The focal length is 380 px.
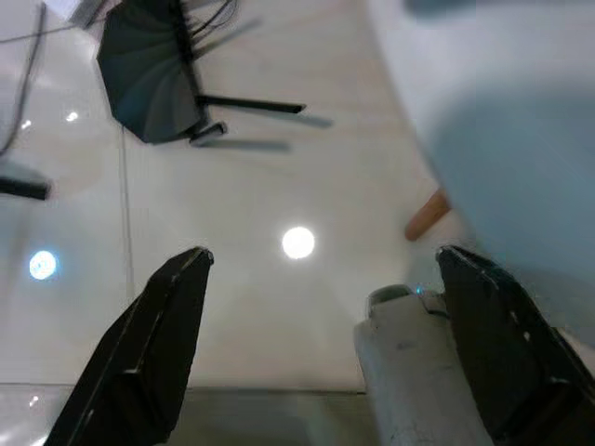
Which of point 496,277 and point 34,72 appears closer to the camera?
point 496,277

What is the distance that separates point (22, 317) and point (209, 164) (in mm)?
487

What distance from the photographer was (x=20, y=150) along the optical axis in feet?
2.347

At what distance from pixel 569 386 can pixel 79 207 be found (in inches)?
31.90

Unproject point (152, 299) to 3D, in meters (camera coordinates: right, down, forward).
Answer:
(-0.030, 0.016, 0.079)

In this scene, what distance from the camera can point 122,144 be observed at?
673 mm

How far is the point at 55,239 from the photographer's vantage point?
0.745 meters

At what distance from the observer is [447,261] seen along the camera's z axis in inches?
4.25

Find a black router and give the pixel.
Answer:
[153,78]

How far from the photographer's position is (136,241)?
72.2cm

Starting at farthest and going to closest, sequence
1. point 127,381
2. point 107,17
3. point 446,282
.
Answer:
1. point 107,17
2. point 446,282
3. point 127,381

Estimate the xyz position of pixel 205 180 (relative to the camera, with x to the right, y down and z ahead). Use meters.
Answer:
(-0.173, -0.079, 0.704)

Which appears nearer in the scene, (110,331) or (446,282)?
(110,331)

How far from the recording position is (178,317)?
0.273 feet

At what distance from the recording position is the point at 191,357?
93mm

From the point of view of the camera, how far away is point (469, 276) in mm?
93

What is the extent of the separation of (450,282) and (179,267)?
0.238ft

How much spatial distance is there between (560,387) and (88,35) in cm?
76.6
